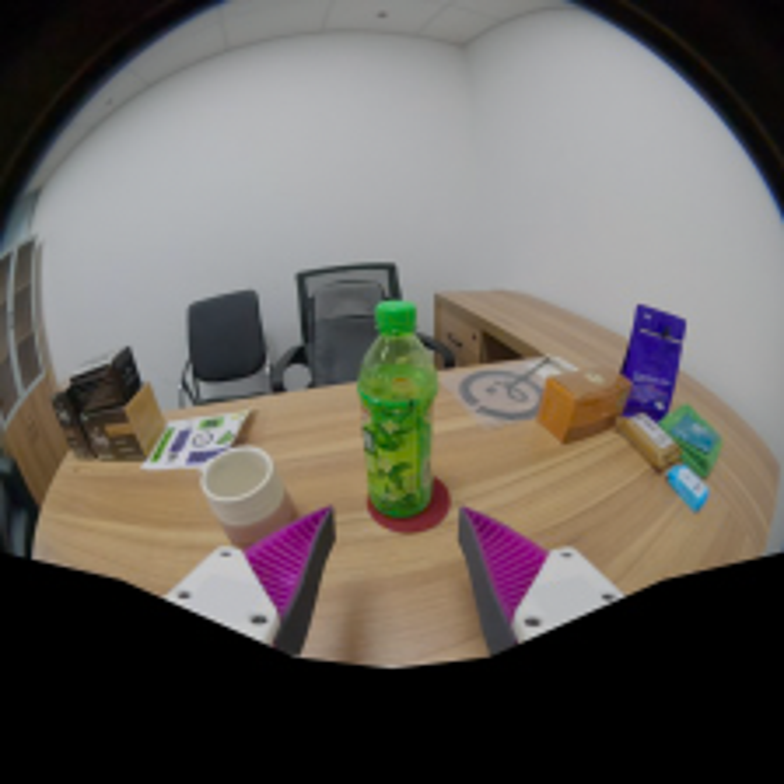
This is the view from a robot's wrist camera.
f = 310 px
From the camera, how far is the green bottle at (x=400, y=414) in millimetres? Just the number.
219
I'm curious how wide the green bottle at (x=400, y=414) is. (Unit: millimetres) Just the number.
52
